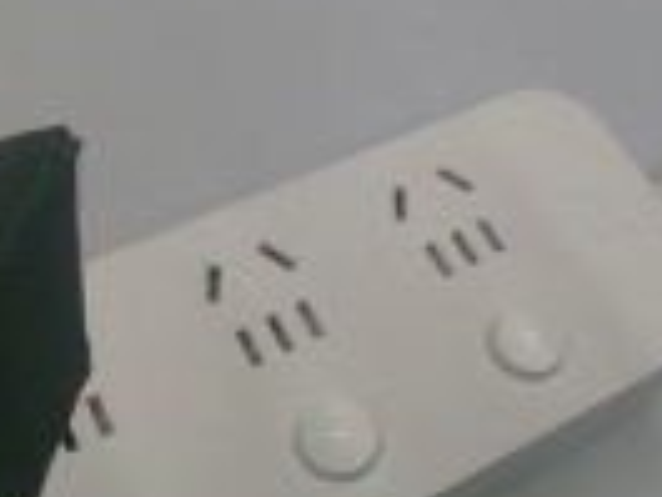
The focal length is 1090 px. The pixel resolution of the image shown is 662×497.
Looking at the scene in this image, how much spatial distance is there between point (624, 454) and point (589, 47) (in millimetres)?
111

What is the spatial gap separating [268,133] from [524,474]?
0.319 feet

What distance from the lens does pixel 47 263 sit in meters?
0.089

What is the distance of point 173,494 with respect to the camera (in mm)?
188

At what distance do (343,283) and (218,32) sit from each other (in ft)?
0.307

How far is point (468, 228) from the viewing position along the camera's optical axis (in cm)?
22.3

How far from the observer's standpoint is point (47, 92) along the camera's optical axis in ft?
0.844

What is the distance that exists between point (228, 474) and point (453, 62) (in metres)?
0.136

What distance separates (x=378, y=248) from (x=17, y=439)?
0.139 metres

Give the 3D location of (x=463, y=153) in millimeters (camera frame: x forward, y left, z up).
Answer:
(232, -28, 21)

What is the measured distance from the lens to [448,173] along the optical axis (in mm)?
229

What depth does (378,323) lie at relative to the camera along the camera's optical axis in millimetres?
210

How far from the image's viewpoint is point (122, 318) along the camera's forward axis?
0.658 ft

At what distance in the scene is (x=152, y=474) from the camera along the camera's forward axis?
0.189m

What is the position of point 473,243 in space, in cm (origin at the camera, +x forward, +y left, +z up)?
(22.2, -2.8, 0.1)

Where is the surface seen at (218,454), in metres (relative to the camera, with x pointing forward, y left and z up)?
(0.193, 0.020, -0.035)

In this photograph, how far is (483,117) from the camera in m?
0.239
